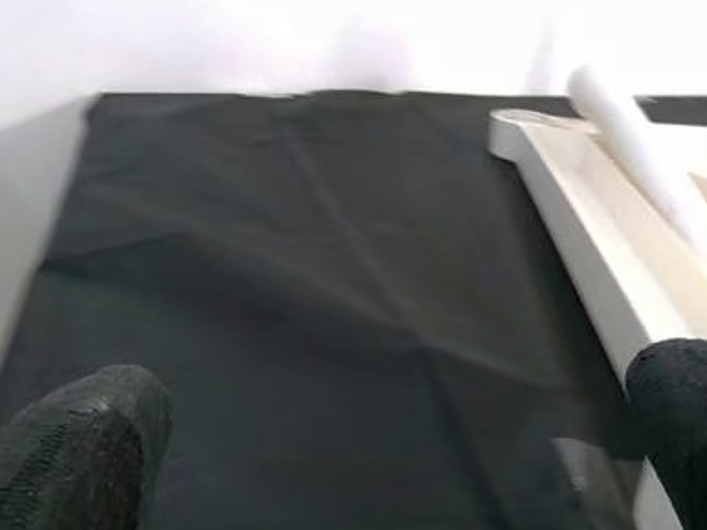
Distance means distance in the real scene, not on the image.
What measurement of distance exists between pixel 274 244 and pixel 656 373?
379 mm

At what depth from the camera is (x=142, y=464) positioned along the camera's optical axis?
88 millimetres

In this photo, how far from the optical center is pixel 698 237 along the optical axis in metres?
0.44

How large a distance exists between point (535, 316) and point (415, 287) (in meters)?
0.07

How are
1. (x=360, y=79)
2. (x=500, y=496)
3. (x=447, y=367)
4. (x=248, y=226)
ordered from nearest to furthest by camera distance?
1. (x=500, y=496)
2. (x=447, y=367)
3. (x=248, y=226)
4. (x=360, y=79)

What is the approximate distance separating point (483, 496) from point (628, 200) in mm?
301

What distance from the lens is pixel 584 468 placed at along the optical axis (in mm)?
295

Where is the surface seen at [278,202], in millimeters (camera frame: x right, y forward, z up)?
(-53, 525, 43)

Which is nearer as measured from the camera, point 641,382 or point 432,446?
point 641,382

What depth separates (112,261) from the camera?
0.43m

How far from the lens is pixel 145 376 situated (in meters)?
0.10

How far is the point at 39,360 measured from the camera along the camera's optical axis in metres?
0.34

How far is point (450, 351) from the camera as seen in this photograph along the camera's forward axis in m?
0.37

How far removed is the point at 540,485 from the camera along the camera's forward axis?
287mm

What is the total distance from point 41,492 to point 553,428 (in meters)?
0.28

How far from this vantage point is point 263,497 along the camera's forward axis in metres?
0.28

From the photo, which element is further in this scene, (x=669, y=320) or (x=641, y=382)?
(x=669, y=320)

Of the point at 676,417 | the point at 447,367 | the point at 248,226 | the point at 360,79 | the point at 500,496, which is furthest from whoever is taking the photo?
the point at 360,79

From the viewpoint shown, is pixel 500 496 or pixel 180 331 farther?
pixel 180 331

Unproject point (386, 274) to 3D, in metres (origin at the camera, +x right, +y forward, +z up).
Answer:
(0.019, 0.436, -0.006)

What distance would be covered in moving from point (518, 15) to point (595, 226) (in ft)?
1.55

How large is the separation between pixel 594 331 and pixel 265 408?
18.2 centimetres

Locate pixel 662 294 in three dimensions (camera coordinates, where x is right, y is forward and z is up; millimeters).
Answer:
(170, 412, -17)
